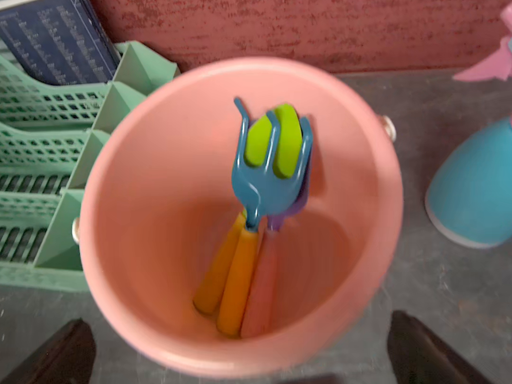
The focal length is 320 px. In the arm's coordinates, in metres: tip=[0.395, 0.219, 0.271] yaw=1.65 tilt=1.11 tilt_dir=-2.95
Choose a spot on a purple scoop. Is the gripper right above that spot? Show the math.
Purple scoop: pixel (275, 220)
Spot straight below the gripper: (274, 366)
Gap right in the image: about -0.005 m
Gap up in the image: about 0.119 m
Image right, in the arm's axes = (cos(yaw), sin(yaw)) = (cos(1.65), sin(1.65)) = (-0.079, 0.997)
Image up, in the arm's axes = (-sin(yaw), cos(yaw)) = (-0.997, -0.079)
Move = gap right * image right + gap up * image up = -0.005 * (-0.079, 0.997) + 0.119 * (-0.997, -0.079) = (-0.118, -0.014) m
Target = tip + move = (0.395, 0.219) + (-0.118, -0.014) = (0.277, 0.205) m
Length of the move = sqrt((-0.118)^2 + (-0.014)^2) = 0.119 m
Lined up (within 0.02 m)? 0.119 >= 0.02, so no
